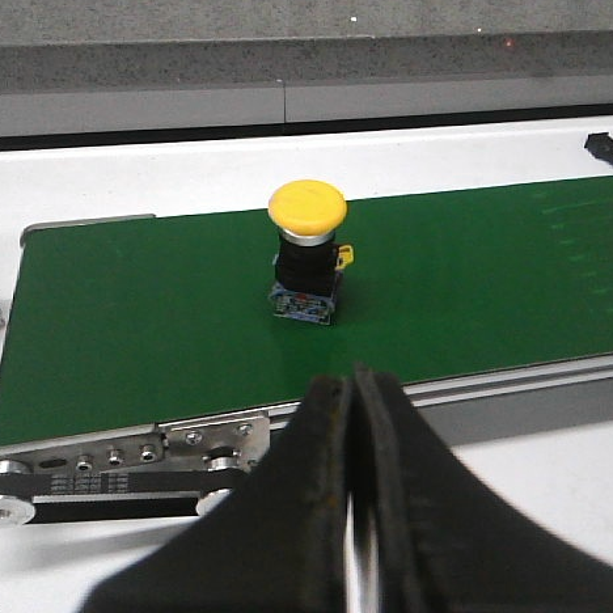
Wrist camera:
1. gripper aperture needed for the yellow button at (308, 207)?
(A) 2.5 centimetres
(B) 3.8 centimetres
(B)
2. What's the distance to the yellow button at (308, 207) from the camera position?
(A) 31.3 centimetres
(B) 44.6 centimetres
(A)
